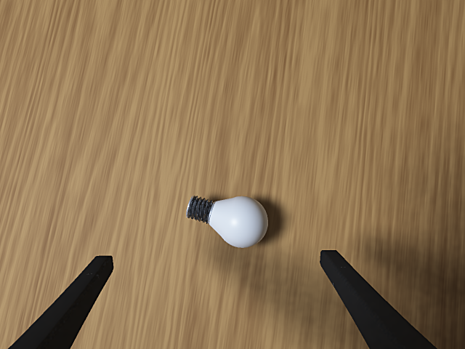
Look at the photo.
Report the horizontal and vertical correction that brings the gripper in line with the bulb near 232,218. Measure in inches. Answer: 0.3in right and 0.2in up
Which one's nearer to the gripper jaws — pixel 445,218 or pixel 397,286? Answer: Pixel 397,286
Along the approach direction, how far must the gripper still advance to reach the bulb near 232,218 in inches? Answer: 1.2in
